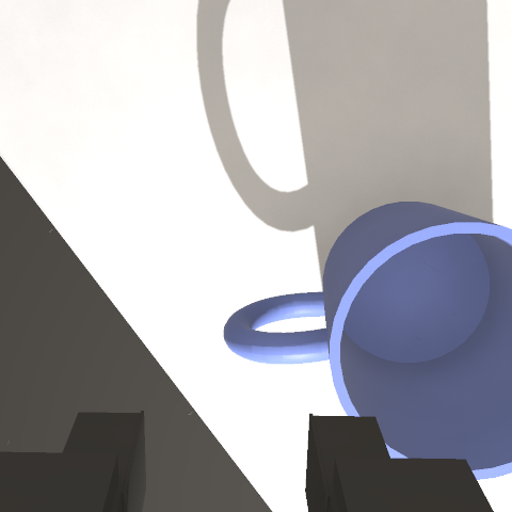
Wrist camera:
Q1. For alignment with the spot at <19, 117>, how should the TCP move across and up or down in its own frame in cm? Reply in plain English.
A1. Move the gripper 9.5 cm to the left and 4.7 cm up.

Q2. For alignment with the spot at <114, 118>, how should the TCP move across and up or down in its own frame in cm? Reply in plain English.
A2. Move the gripper 5.1 cm to the left and 4.7 cm up.

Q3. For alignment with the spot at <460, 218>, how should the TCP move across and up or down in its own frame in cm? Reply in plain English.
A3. Move the gripper 6.8 cm to the right and 3.4 cm up.

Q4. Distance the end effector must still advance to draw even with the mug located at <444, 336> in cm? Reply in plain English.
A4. Around 14.9 cm to go.

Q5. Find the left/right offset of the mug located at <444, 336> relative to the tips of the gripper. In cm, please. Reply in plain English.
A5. 9.3 cm to the right, roughly.

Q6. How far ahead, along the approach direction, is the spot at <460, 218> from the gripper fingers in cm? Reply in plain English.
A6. 6.9 cm ahead.

